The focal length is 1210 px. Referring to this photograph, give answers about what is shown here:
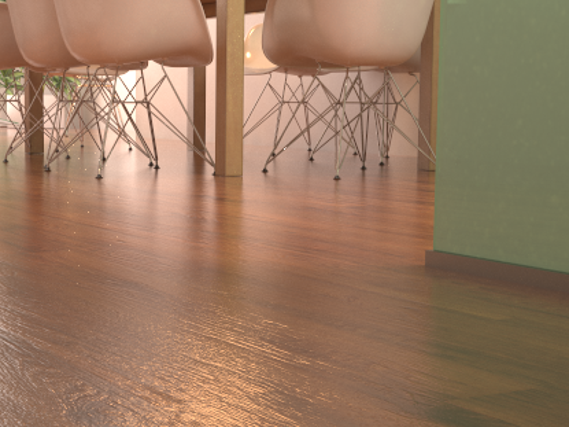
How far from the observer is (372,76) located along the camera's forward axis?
21.4 ft

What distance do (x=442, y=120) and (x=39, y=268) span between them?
72 cm

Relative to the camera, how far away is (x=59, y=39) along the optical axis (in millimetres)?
4945

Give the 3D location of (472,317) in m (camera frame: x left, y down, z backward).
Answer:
(-0.24, 0.14, -1.60)

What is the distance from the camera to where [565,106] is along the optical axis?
6.02 ft

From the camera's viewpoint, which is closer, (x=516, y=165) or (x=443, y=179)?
(x=516, y=165)

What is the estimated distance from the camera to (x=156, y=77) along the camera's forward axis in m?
8.66

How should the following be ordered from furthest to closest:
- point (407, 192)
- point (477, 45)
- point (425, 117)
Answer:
point (425, 117) → point (407, 192) → point (477, 45)

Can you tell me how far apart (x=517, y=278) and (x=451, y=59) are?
39 cm

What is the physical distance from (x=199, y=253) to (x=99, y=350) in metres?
0.88

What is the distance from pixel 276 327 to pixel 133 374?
1.02 feet

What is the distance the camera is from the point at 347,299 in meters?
1.73

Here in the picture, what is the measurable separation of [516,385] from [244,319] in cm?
44

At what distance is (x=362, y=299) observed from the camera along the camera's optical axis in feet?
5.68

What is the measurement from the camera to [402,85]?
6.32 metres

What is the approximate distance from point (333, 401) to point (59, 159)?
4.54 m

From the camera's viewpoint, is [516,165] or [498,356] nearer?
[498,356]

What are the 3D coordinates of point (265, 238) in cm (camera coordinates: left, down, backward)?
(4, 5, -248)

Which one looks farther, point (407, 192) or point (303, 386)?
point (407, 192)

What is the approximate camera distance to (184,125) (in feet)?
27.4

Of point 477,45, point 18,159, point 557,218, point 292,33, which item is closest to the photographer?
point 557,218

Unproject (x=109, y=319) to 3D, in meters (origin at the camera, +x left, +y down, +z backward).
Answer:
(0.23, 0.14, -1.54)

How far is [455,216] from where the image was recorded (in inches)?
80.6
